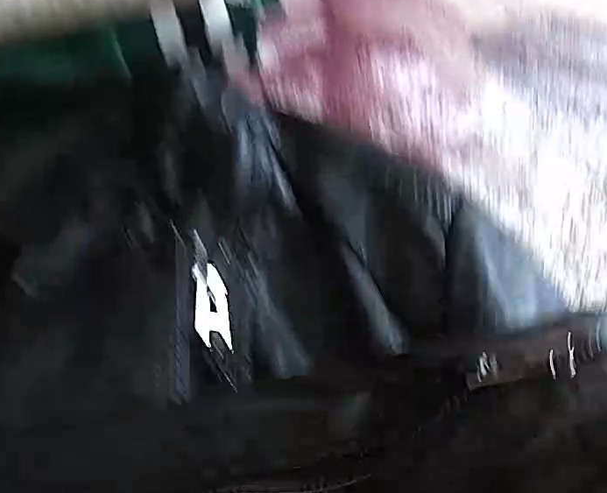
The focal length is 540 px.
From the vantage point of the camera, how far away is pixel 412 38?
0.293 m

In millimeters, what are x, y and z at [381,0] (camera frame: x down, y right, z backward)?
(-153, 44, -302)

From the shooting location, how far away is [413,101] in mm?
269

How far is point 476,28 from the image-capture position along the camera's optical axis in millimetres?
299

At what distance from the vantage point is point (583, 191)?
252mm

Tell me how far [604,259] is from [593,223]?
0.020 meters

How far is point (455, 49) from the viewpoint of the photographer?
0.292 meters

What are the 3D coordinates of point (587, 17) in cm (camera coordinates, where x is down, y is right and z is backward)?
(-16.8, 18.3, -30.6)

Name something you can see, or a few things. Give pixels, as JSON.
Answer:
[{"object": "black leather jacket", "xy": [48, 425]}]

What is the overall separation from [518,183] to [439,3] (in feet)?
0.439

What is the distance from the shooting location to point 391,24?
0.295 metres

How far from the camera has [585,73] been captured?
29.3cm

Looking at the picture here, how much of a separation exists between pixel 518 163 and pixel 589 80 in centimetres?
10.1

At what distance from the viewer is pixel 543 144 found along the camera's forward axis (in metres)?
0.265
